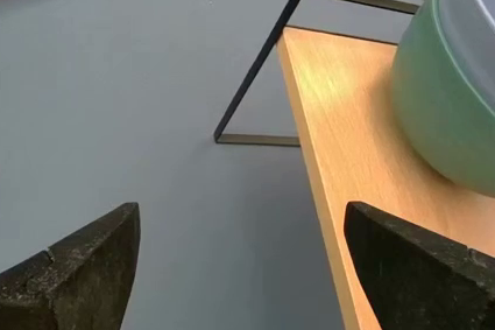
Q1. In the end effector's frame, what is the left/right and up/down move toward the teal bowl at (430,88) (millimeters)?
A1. Move the gripper 105mm right and 21mm up.

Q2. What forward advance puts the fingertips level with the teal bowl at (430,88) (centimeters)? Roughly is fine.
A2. Roughly 10cm ahead of the tips.

